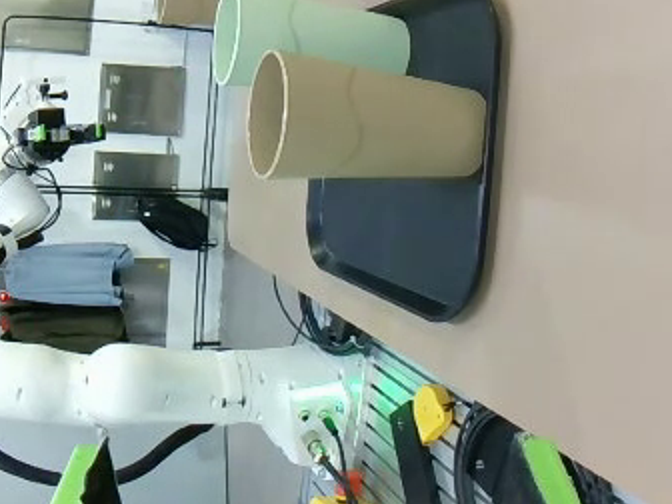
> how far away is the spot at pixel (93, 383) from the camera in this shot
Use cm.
roughly 92.1 cm
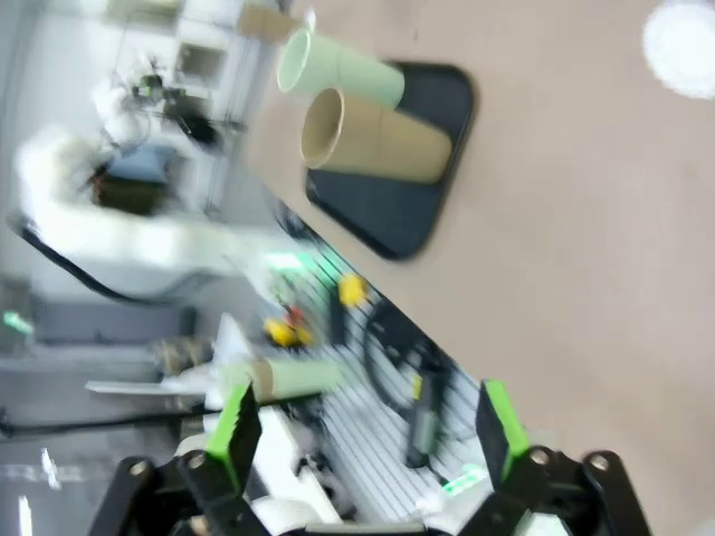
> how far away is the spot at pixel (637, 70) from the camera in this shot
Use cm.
roughly 26.2 cm
